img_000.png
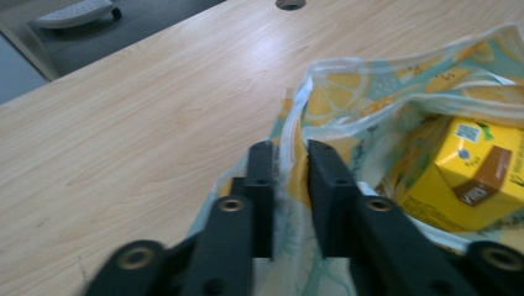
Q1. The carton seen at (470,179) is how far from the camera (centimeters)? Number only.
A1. 12.6

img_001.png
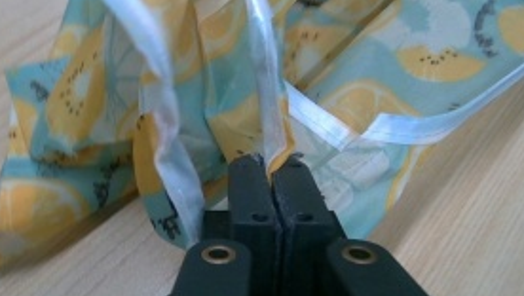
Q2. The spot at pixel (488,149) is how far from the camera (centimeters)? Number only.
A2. 18.6

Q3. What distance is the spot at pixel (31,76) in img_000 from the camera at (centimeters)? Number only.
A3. 106.9

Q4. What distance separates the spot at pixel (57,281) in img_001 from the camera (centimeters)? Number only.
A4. 13.7

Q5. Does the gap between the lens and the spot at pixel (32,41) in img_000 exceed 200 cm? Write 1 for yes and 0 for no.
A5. 0

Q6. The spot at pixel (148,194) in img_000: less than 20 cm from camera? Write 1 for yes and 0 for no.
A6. 0

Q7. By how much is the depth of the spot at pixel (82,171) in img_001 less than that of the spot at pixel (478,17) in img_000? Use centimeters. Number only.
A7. 22.5

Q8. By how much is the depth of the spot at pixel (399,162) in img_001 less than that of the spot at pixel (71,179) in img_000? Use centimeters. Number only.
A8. 12.7

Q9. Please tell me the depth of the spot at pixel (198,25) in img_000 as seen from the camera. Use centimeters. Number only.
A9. 41.4

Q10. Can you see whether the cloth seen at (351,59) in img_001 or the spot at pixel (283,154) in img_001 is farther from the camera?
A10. cloth seen at (351,59) in img_001

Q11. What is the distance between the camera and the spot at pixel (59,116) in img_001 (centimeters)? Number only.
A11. 12.9

